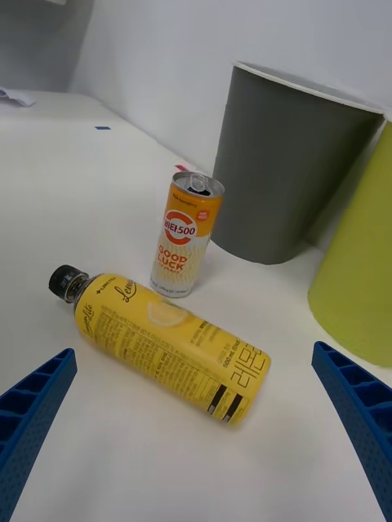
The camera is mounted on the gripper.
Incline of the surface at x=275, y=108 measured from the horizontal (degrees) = 81
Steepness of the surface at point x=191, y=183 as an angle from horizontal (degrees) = 6
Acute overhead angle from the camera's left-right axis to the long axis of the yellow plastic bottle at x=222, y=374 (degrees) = 27
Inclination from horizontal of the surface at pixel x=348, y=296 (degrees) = 86
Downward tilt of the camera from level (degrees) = 36
